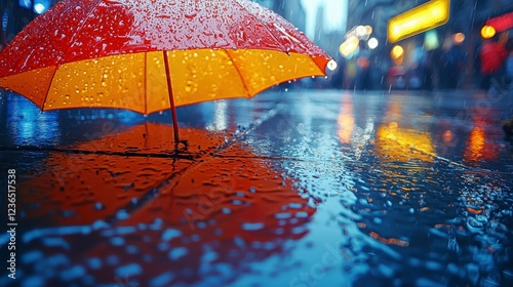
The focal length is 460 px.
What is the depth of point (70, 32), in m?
1.146
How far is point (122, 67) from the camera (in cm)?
162.1
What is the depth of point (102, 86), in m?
1.620
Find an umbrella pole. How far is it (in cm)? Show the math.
Location: (171, 98)
Edge pixels: (164, 51), (178, 142)
Span in pixels = sqrt((178 - 164)**2 + (142 - 51)**2) = 92 px
Physical span ~ 30.0 cm
Depth = focal length * physical span / span in pixels = 460 * 30.0 / 92 = 150.0 cm
